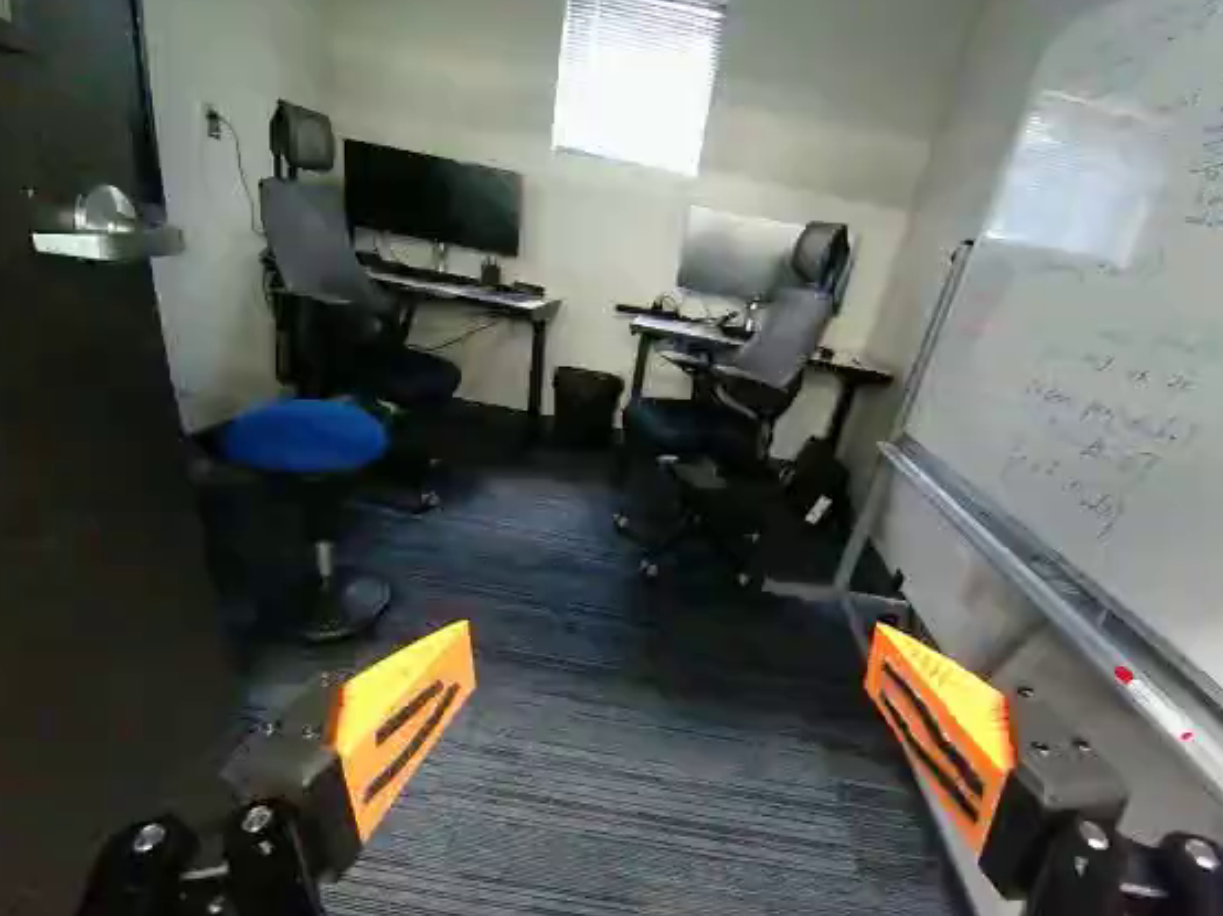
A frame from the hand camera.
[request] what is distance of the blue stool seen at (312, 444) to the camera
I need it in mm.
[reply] 1171 mm, roughly.
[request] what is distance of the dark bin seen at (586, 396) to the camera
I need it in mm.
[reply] 2808 mm, roughly.
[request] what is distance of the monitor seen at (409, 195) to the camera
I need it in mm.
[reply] 2477 mm, roughly.
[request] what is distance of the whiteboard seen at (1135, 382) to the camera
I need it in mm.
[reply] 824 mm, roughly.
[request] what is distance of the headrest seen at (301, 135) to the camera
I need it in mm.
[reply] 1670 mm, roughly.
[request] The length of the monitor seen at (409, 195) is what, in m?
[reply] close to 0.812 m
